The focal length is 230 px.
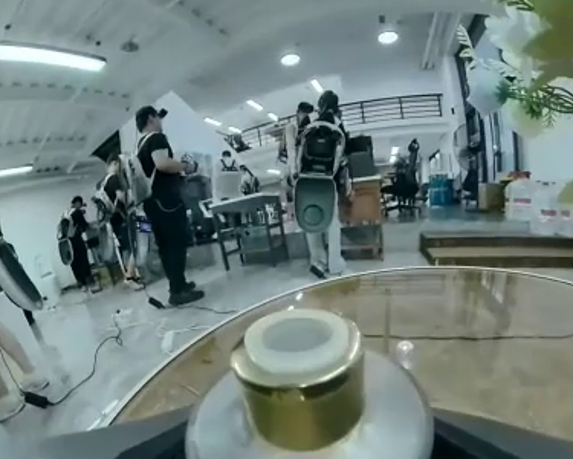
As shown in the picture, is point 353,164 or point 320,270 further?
point 353,164

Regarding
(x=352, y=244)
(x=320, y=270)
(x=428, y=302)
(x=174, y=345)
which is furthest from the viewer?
(x=352, y=244)

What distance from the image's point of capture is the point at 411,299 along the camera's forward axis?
349 millimetres

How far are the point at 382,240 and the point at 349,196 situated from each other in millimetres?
540

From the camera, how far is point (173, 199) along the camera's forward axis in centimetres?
177.5

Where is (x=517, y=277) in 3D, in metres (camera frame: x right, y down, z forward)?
(0.361, 0.052, 0.256)

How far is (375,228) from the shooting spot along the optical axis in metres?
2.19

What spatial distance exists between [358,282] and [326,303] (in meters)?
0.07

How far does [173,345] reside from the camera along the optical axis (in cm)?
107.4

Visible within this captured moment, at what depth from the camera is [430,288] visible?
339 mm

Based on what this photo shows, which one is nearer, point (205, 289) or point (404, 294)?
point (404, 294)

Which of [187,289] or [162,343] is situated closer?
[162,343]

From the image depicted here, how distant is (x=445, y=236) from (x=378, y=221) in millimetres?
644

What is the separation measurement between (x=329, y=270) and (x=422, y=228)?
1.12m

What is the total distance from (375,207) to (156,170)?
69.55 inches

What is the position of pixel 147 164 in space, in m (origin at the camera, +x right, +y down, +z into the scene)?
(-1.053, -0.532, 1.698)

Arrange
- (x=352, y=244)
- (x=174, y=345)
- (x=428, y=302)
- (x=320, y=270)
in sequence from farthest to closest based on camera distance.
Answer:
1. (x=352, y=244)
2. (x=320, y=270)
3. (x=174, y=345)
4. (x=428, y=302)

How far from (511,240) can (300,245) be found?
2140mm

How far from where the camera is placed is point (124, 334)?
1332 millimetres

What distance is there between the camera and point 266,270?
2.32 m

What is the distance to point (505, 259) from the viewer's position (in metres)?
1.32

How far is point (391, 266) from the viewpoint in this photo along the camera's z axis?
5.765 feet

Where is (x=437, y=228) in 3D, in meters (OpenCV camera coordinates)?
(1.492, -0.072, 2.050)
